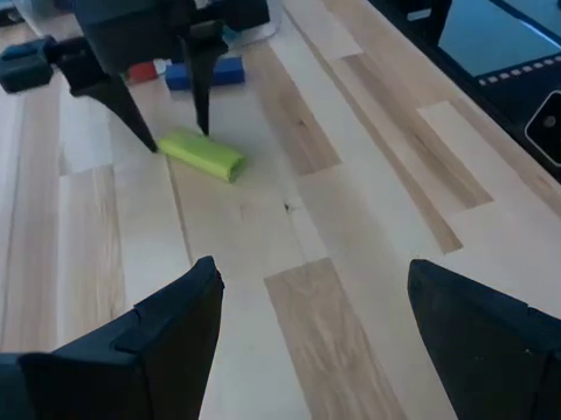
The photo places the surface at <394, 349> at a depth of 22 centimeters.
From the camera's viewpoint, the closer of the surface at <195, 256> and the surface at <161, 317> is the surface at <161, 317>.
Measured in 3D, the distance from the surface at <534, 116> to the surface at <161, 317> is 31 centimeters.
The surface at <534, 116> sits 28 centimeters from the camera.
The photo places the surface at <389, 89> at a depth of 36 centimeters.
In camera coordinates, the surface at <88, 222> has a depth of 28 centimeters.
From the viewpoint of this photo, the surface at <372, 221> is 27 centimeters away.
